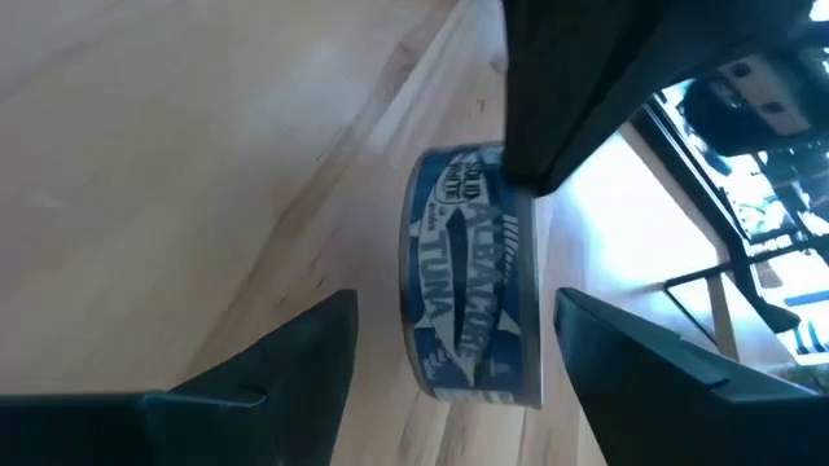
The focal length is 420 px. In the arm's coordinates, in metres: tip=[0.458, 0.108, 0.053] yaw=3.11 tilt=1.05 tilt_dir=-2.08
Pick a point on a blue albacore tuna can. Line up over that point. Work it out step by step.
Blue albacore tuna can: pixel (468, 233)
Where the gripper would land: (464, 305)
Gap right in the image ≈ -0.009 m
Gap up in the image ≈ 0.013 m
Image right, in the arm's axes = (cos(yaw), sin(yaw)) = (cos(3.11), sin(3.11)) = (-1.000, 0.032)
Image up, in the arm's axes = (-sin(yaw), cos(yaw)) = (-0.032, -1.000)
Move = gap right · image right + gap up · image up = -0.009 · (-1.000, 0.032) + 0.013 · (-0.032, -1.000) = (0.009, -0.013) m
New position = tip + move = (0.458, 0.108) + (0.009, -0.013) = (0.467, 0.095) m
Distance to move = √(0.009² + (-0.013)²) = 0.016 m
Lined up before moving (within 0.02 m)? 0.016 < 0.02, so yes
